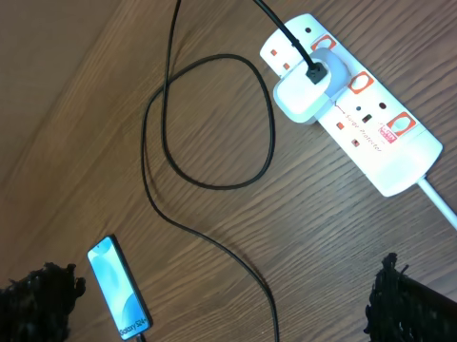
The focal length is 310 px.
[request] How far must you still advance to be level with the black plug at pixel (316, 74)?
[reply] 0.213 meters
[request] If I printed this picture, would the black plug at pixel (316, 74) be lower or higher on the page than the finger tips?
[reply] Higher
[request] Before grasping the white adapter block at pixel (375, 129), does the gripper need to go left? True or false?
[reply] False
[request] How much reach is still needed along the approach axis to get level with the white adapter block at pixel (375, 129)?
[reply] 0.204 meters
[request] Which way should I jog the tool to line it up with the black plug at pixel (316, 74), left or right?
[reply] Right
